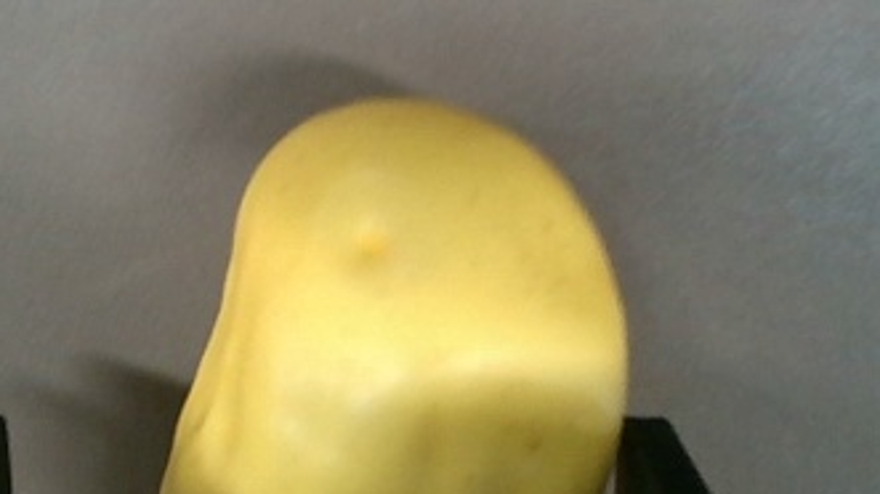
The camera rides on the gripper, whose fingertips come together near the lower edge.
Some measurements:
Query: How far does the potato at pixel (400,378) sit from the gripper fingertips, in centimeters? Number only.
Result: 5.5
